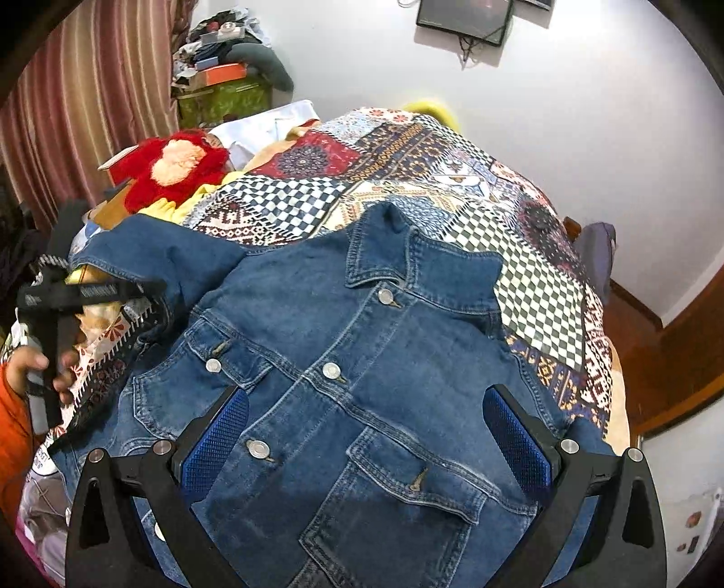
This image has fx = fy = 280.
true distance point <522, 135> to point <460, 152> (cm)	84.4
more distant: point <524, 204> or point <522, 135>	point <522, 135>
depth excess of point <578, 206> over point <223, 476> (cm)	97.7
depth to point <460, 152> (cm)	59.6
